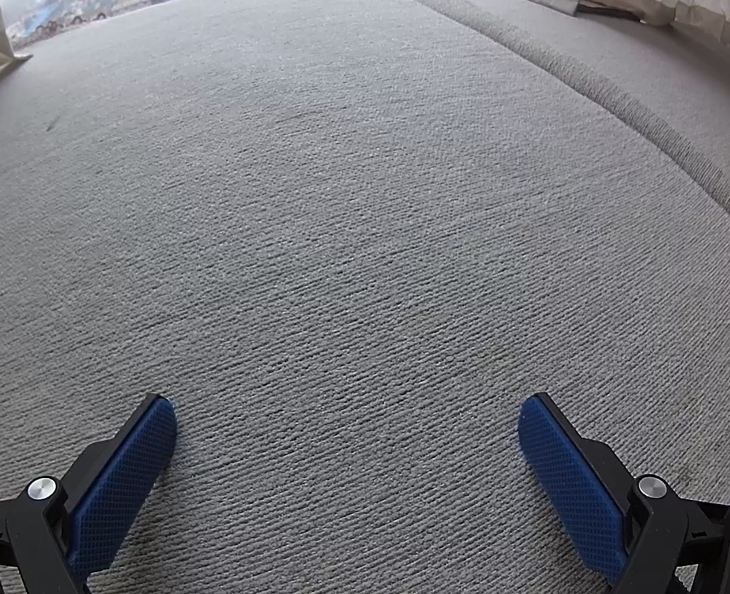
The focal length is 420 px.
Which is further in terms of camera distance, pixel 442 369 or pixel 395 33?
pixel 395 33

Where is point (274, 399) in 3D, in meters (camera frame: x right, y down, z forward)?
(-0.025, 0.029, 0.115)

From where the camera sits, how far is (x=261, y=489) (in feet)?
0.329

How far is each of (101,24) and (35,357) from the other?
42.2 centimetres

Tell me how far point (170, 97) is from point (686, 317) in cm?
28.8

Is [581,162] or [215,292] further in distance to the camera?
[581,162]

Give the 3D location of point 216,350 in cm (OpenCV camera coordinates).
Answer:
(-4.5, 1.6, 12.2)

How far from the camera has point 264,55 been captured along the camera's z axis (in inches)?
9.51

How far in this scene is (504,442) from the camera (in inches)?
4.35

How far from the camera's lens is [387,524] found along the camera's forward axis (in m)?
0.097

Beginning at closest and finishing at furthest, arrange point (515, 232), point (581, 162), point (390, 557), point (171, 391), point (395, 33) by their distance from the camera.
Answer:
point (390, 557) < point (171, 391) < point (515, 232) < point (581, 162) < point (395, 33)

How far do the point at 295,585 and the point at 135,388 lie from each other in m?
0.074

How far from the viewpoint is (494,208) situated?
0.164m

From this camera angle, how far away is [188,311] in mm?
130

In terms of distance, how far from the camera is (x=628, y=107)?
0.212 m

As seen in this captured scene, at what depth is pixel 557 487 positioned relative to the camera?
0.087m

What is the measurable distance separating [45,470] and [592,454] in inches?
5.99

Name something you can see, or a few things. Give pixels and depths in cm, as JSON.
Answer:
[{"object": "grey cushion", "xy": [343, 239], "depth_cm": 15.0}]
